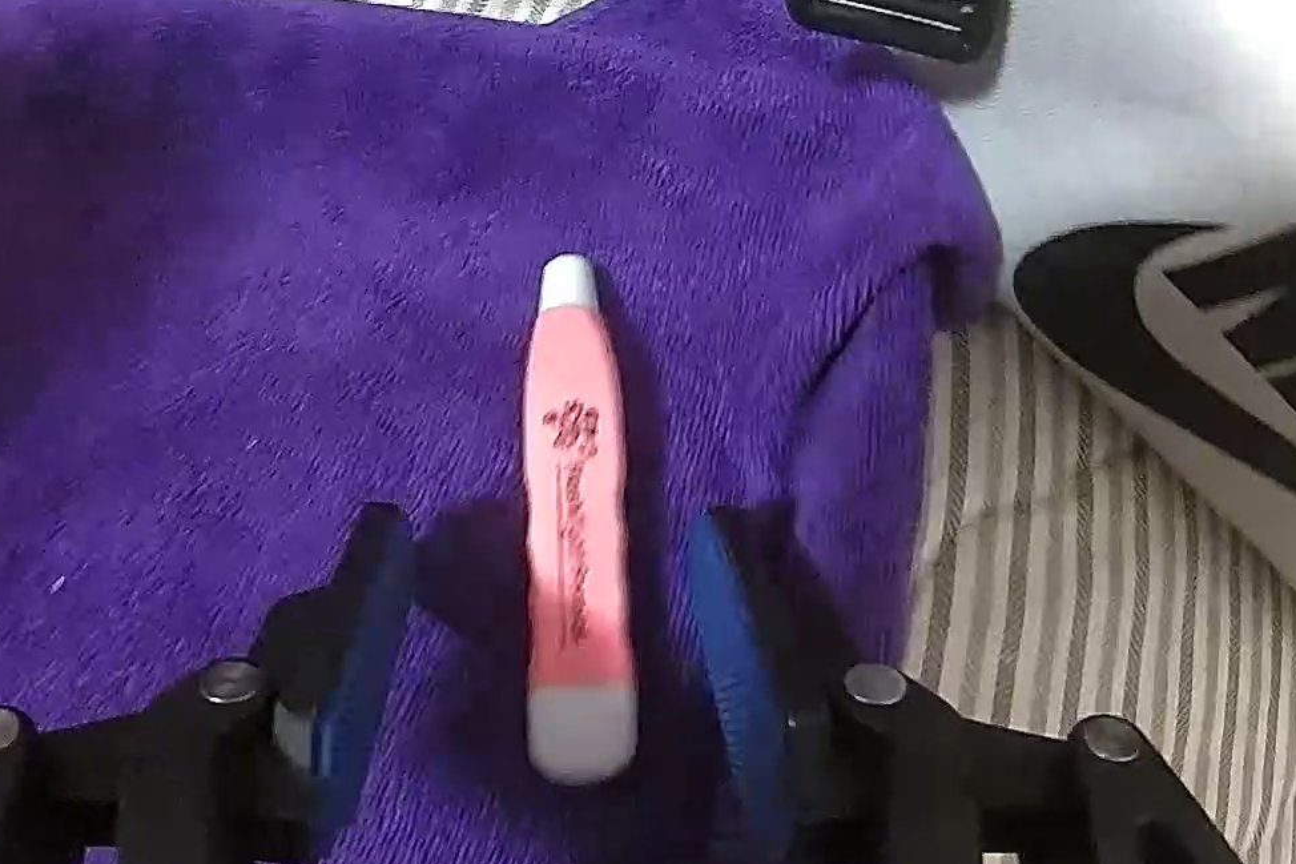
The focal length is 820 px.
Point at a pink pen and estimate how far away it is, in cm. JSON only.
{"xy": [578, 503], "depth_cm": 12.5}
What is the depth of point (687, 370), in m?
0.144
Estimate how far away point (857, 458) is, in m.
0.113
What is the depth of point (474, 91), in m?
0.149
